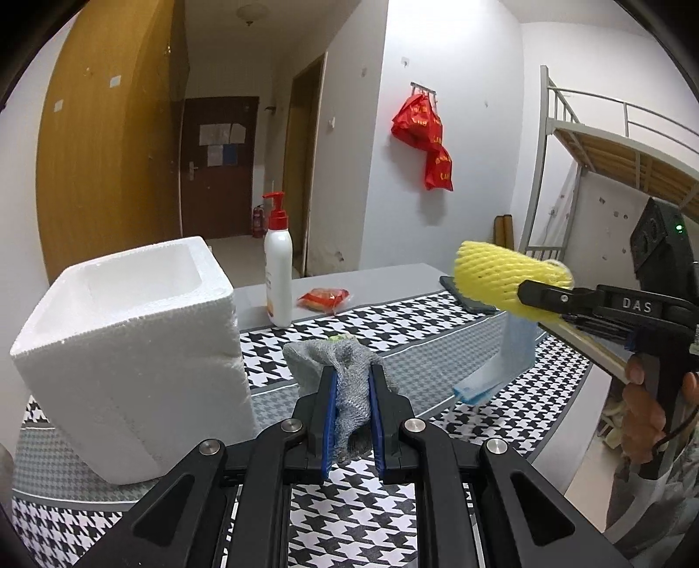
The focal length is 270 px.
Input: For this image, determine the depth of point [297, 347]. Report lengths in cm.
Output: 14.4 cm
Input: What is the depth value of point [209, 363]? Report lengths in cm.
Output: 15.8 cm
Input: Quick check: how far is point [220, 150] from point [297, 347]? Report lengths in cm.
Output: 382.6 cm
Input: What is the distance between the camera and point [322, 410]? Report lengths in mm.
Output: 87 mm
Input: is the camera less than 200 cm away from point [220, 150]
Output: No
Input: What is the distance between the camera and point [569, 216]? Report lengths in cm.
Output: 159.8 cm
